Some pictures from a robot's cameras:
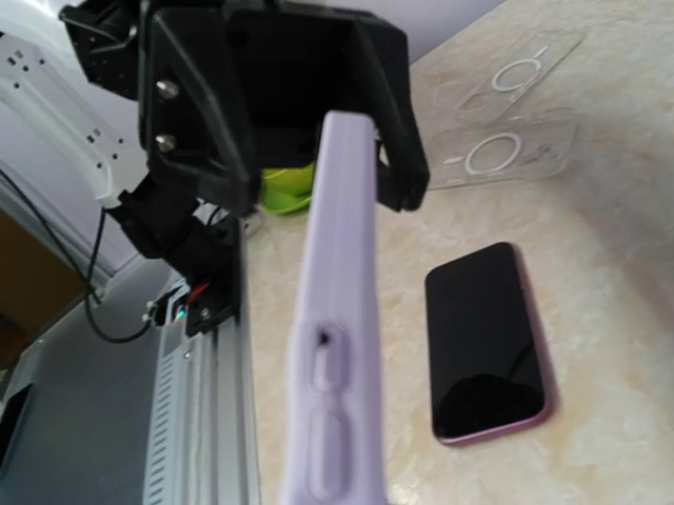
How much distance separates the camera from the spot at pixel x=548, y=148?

42.2 centimeters.

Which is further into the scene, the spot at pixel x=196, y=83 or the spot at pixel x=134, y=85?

The spot at pixel x=134, y=85.

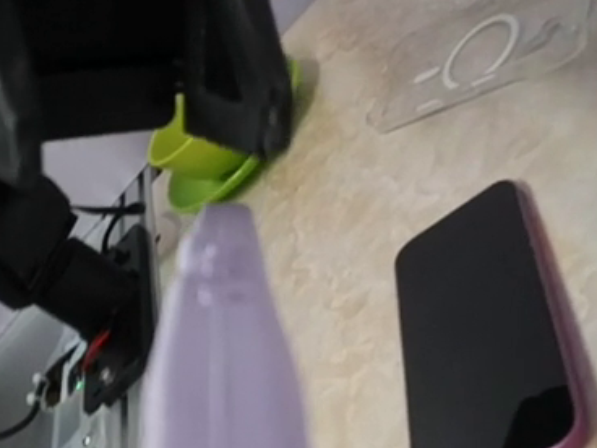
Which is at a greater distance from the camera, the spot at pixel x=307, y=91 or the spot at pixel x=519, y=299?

The spot at pixel x=307, y=91.

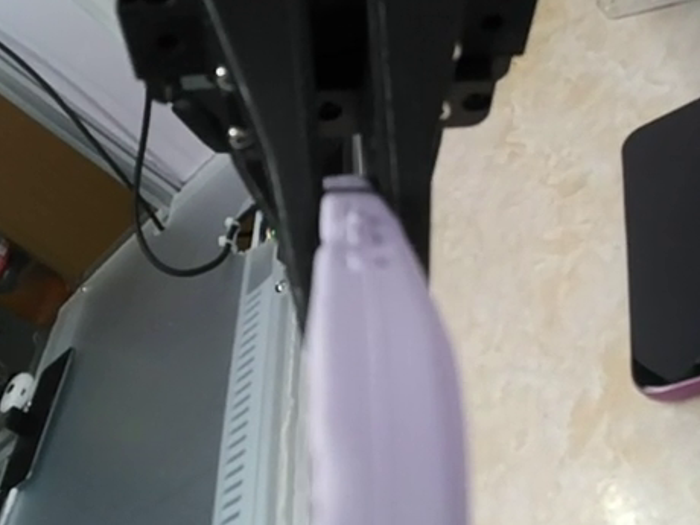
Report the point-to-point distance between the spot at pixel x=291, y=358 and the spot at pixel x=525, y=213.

17.6 centimeters.

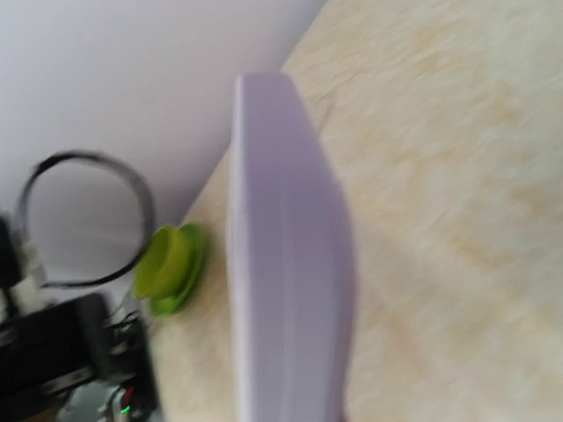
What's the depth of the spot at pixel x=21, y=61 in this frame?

60.6 centimeters.

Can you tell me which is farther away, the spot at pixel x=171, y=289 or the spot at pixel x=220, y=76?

The spot at pixel x=220, y=76.

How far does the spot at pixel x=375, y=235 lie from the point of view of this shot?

39.4 centimeters.

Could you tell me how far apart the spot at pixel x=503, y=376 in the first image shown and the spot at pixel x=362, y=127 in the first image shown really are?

22.9 centimeters.

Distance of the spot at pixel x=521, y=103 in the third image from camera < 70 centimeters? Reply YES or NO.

YES.

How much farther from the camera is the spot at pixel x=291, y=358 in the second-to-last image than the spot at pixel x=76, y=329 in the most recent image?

18.3 centimeters.

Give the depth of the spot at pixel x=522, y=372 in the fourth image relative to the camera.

24.2 centimeters.

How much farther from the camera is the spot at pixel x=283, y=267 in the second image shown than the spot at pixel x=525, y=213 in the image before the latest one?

9.6 centimeters.

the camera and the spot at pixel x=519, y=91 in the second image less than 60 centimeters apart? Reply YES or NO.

YES.

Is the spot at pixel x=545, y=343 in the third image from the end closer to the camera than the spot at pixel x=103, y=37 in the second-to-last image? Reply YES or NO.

YES.

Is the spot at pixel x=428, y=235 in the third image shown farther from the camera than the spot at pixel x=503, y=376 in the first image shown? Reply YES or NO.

NO.

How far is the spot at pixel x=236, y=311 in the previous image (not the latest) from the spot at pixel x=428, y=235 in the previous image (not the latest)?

45.6 centimeters.

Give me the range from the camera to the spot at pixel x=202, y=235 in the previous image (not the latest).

74.2 centimeters.

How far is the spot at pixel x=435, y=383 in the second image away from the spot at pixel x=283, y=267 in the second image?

18.1 centimeters.

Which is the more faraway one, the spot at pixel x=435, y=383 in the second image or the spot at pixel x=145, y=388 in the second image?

The spot at pixel x=145, y=388 in the second image.

